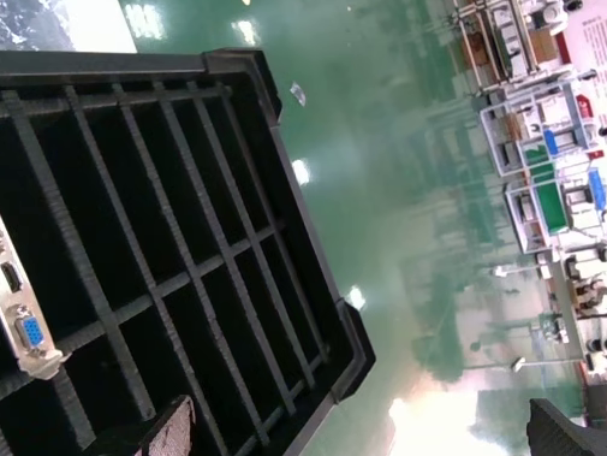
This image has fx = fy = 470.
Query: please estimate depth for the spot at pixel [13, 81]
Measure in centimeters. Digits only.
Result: 26.7
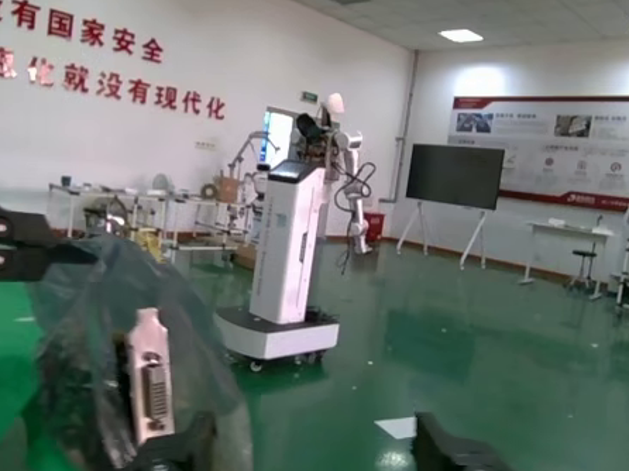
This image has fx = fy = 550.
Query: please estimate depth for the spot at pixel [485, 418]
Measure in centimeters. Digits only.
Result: 290.8
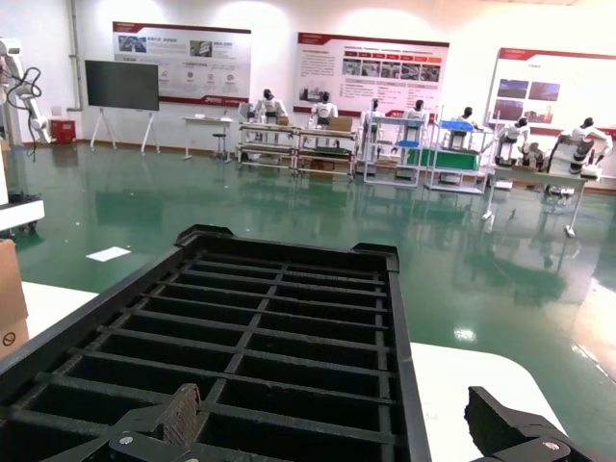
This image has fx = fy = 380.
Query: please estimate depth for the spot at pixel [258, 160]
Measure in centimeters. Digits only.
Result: 641.1
